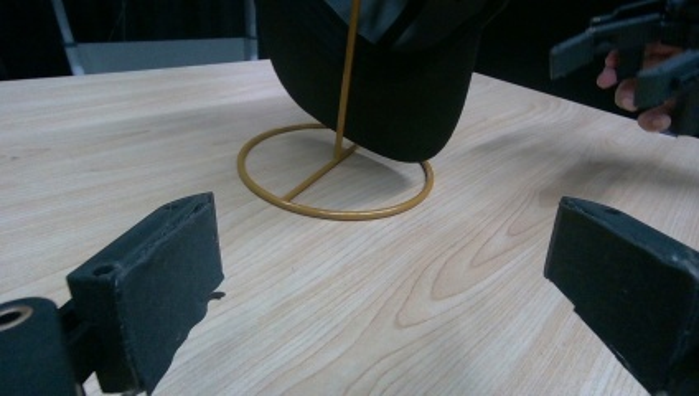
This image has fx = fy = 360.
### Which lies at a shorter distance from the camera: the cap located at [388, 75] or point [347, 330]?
point [347, 330]

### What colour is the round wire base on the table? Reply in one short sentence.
The round wire base is gold.

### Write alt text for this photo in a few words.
Open gripper facing a cap on a stand

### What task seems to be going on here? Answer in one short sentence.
A cap seems to be being placed on or taken off a wire stand.

